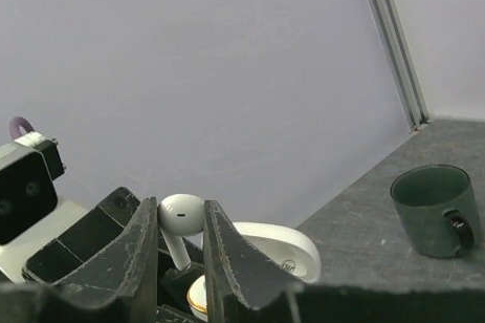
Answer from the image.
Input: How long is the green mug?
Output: 11.8 cm.
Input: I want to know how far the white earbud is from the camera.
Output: 14.4 cm.
